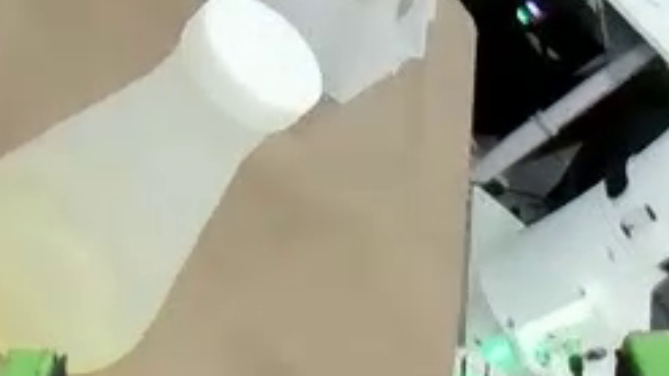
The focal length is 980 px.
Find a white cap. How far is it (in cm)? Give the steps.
Position in the image: (250, 60)
Endpoints: (199, 9), (302, 112)
Span in the image = √((302 - 199)² + (112 - 9)²) = 146 px
Real span ≈ 4.9 cm
Distance from the camera = focal length × real span / span in the image = 980 × 4.9 / 146 = 32.9 cm
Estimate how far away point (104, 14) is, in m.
0.570
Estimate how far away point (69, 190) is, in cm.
34.8
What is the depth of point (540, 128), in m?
2.126
